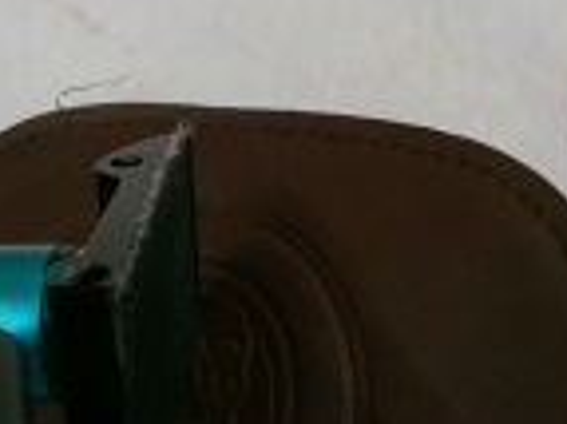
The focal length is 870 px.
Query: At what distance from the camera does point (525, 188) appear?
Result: about 3.9 inches
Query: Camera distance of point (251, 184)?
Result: about 4.4 inches
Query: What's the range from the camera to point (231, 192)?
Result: about 4.4 inches
